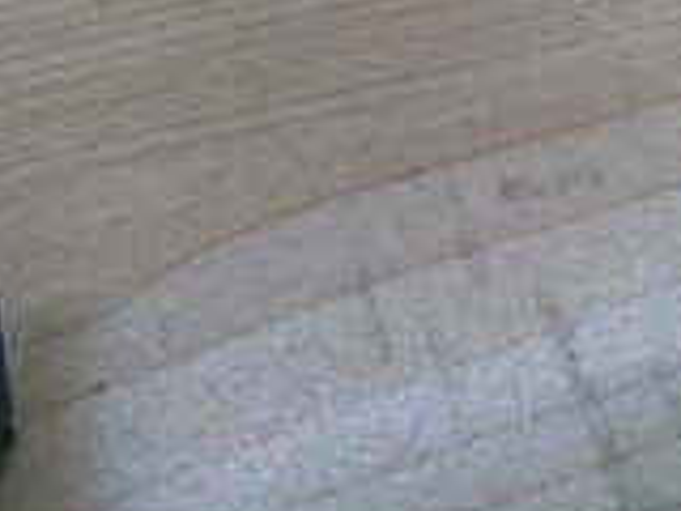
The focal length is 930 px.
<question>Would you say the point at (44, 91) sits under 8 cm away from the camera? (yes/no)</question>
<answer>No</answer>
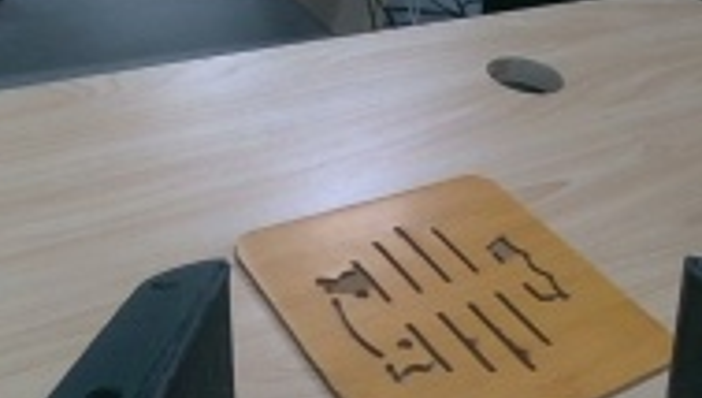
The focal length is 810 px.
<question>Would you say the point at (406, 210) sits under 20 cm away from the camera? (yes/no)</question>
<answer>No</answer>
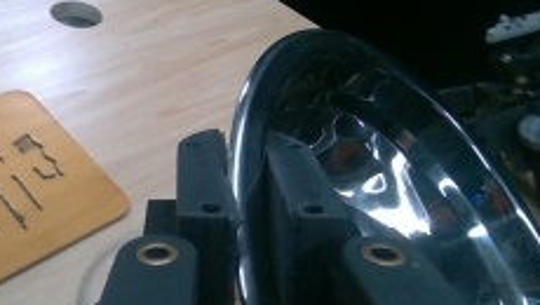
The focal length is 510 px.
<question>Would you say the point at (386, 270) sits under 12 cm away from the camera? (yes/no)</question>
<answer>Yes</answer>
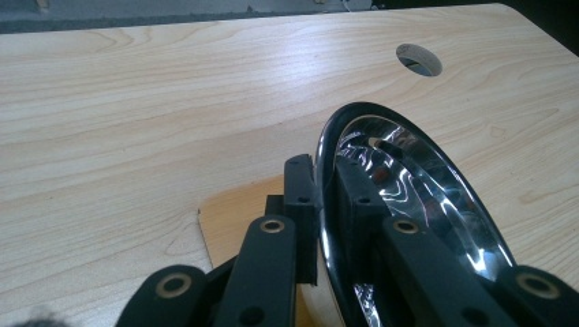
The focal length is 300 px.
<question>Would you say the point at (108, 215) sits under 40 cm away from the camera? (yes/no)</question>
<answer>Yes</answer>
